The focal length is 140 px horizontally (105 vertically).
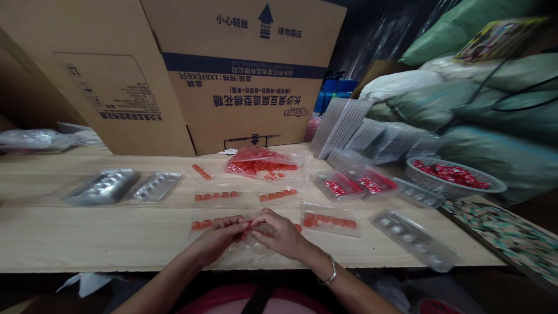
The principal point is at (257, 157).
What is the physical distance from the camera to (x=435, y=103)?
772mm

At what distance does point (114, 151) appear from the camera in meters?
0.66

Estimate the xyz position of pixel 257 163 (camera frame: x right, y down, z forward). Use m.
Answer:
(-0.001, 0.033, 0.603)

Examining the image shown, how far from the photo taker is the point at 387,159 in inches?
26.44

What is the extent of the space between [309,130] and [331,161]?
30.5 centimetres

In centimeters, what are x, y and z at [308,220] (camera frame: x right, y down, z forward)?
(14.1, 23.1, 38.4)

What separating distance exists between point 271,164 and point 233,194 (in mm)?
248

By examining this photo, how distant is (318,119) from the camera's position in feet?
2.73

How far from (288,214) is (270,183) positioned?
0.485 feet

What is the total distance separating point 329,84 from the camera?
1.49m

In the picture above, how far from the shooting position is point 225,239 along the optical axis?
0.841 feet

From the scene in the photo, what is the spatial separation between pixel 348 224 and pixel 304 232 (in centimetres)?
13.2

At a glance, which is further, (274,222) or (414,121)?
(414,121)

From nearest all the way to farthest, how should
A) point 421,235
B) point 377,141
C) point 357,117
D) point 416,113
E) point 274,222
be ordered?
point 274,222, point 421,235, point 357,117, point 377,141, point 416,113

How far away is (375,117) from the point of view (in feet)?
3.73

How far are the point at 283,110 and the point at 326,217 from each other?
60.3cm

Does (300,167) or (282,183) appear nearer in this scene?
(282,183)

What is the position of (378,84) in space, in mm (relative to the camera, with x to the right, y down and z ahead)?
(927, -745, 1057)

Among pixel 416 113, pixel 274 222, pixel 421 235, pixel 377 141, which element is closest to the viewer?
pixel 274 222

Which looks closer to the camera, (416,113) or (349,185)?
(349,185)

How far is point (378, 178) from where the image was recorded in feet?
1.58

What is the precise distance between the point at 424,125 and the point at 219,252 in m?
1.28

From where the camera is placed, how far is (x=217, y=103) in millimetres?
542
